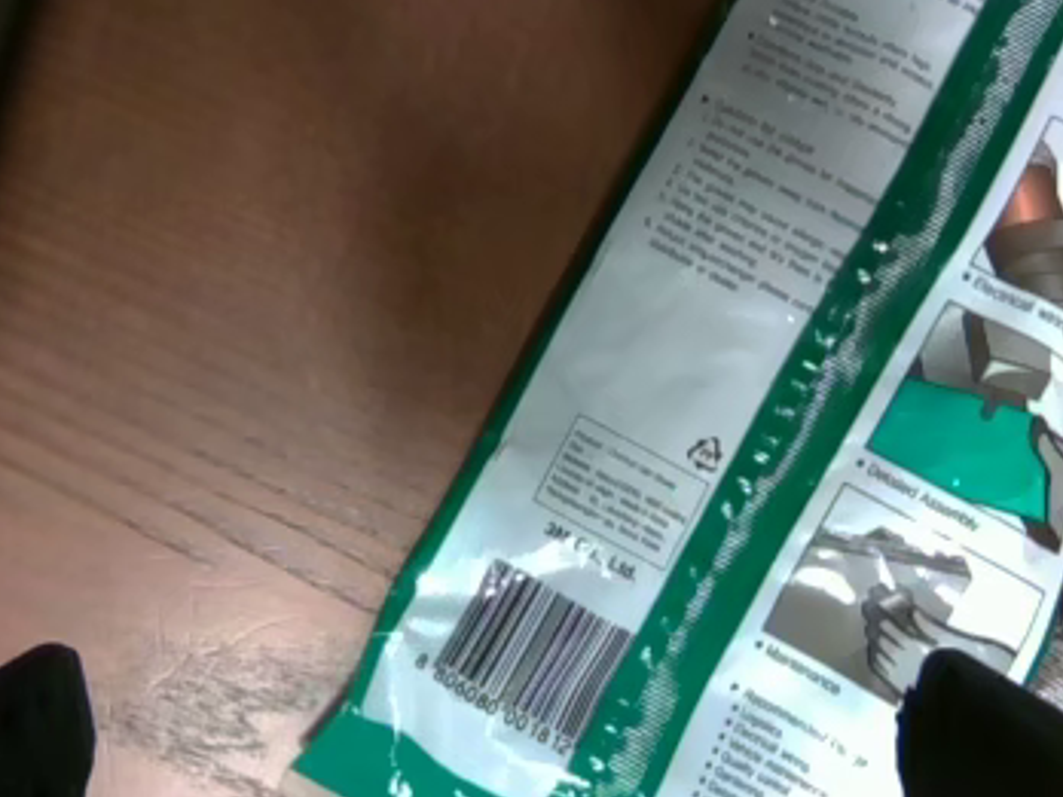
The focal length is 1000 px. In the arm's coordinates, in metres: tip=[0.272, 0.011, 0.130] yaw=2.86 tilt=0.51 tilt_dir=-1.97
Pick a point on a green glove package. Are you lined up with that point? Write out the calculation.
Green glove package: pixel (1049, 16)
Spot straight below the gripper: (437, 537)
Error right in the picture ≈ 0.135 m
Error up in the picture ≈ 0.119 m
Picture right, in the arm's axes = (cos(yaw), sin(yaw)) = (cos(2.86), sin(2.86)) = (-0.961, 0.278)
Picture up, in the arm's axes = (-sin(yaw), cos(yaw)) = (-0.278, -0.961)
Move = error right × picture right + error up × picture up = 0.135 × (-0.961, 0.278) + 0.119 × (-0.278, -0.961) = (-0.163, -0.077) m
New position = tip + move = (0.272, 0.011) + (-0.163, -0.077) = (0.109, -0.066) m
Length of the move = √((-0.163)² + (-0.077)²) = 0.180 m
Lined up (within 0.02 m)? 0.180 ≥ 0.02, so no
